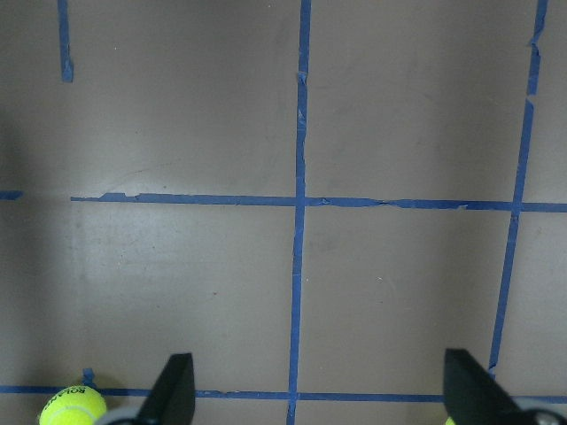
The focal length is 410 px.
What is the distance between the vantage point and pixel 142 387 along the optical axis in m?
0.49

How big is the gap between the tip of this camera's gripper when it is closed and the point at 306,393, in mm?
370

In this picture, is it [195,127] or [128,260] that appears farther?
[128,260]

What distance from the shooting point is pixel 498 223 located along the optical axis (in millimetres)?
451

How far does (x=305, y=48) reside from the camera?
1.357 feet

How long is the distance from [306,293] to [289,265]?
1.56 inches

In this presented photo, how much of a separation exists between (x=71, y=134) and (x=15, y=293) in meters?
0.20

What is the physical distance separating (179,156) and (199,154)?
0.02m

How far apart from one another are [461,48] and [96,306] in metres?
0.48

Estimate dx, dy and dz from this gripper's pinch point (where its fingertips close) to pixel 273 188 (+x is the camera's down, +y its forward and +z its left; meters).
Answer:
(-0.083, 0.282, 0.028)

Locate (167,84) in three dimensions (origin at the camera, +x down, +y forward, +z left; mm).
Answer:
(-129, 420, 124)

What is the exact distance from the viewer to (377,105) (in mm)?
425

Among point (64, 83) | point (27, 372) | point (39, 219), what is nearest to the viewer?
point (64, 83)

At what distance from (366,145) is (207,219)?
18.8cm

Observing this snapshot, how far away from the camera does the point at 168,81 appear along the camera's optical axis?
42.0cm

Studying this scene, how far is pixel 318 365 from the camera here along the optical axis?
1.590 feet

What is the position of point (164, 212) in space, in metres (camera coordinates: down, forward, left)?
(0.003, 0.447, 0.136)

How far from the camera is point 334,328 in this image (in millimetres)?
475

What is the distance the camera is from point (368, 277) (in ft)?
1.52

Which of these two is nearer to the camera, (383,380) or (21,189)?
(21,189)

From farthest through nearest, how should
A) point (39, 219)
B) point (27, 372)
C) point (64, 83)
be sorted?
point (27, 372) → point (39, 219) → point (64, 83)

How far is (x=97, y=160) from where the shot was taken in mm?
435

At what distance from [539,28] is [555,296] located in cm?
29.3

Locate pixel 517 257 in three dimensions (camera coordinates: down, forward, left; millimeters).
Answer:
(53, 459, -257)

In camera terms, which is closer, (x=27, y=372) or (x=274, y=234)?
(x=274, y=234)

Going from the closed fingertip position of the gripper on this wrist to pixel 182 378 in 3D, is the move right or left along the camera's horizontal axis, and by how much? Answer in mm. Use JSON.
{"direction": "left", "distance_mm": 45}

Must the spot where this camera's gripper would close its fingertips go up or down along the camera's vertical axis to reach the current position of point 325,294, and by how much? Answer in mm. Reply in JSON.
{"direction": "down", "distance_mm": 37}
